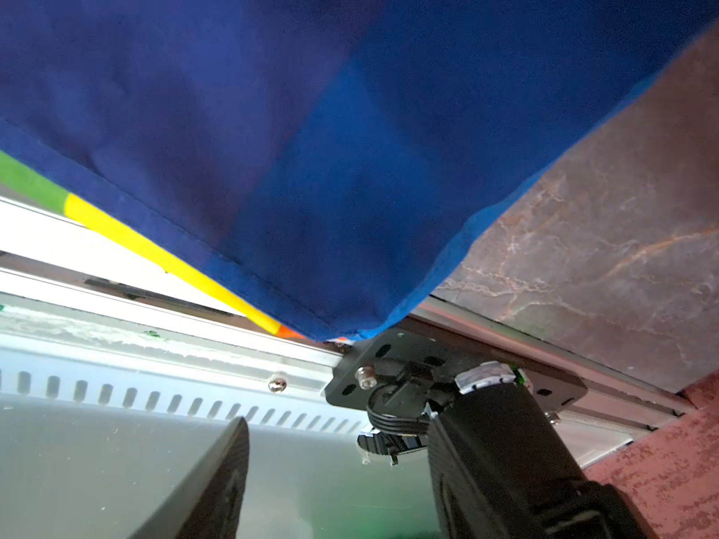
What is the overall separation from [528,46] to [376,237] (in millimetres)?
75

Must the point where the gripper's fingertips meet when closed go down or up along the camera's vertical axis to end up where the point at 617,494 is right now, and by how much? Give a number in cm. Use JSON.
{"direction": "down", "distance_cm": 2.8}

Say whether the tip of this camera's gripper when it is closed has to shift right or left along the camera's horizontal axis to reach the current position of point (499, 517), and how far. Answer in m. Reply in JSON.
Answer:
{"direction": "right", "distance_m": 0.036}

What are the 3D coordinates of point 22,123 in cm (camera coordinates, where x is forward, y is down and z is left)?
(7.2, -3.7, 9.0)

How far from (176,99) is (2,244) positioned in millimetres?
82

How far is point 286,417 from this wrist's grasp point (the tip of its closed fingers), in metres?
0.116

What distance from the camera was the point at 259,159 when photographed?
96 mm

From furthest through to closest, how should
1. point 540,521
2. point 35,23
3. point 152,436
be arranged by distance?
1. point 152,436
2. point 540,521
3. point 35,23

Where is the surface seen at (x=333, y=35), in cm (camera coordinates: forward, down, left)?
(8.2, -6.1, 0.7)

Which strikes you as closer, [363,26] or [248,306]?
[363,26]

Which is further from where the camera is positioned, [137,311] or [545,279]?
[545,279]

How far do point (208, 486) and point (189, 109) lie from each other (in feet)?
0.297

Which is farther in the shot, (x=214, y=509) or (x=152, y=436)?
(x=152, y=436)

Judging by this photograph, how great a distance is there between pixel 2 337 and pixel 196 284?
83 millimetres

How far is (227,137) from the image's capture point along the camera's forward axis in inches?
3.50

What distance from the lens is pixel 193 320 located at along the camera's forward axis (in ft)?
0.430

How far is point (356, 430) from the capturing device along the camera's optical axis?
22.8cm

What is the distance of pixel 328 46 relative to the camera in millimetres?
83

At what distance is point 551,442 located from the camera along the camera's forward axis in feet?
0.469

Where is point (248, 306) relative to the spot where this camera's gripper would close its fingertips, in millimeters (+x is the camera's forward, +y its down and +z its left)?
(35, -33, 40)

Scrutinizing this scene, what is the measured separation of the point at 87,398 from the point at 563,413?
0.356 m

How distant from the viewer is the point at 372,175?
10.9cm

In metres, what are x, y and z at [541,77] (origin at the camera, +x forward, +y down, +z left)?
(0.104, -0.060, -0.060)

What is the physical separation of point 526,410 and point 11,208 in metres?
0.215

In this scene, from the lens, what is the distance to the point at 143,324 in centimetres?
12.6

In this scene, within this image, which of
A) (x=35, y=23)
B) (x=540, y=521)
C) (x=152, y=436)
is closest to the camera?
(x=35, y=23)

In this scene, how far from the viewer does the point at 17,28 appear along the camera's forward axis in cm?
6.2
